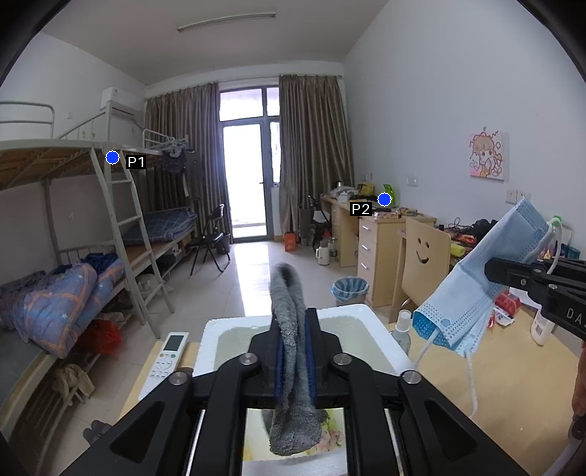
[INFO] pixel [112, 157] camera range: 4.5 ft.
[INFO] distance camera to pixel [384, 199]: 8.2 ft.
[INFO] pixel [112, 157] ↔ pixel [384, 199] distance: 9.2 ft.
